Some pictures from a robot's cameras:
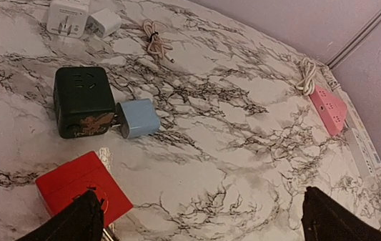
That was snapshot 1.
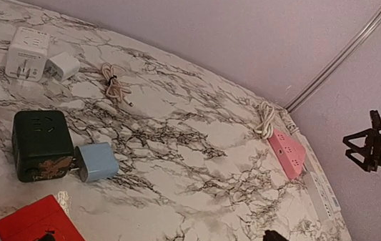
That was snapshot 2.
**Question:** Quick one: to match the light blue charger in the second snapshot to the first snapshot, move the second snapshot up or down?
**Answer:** up

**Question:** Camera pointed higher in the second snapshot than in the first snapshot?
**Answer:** yes

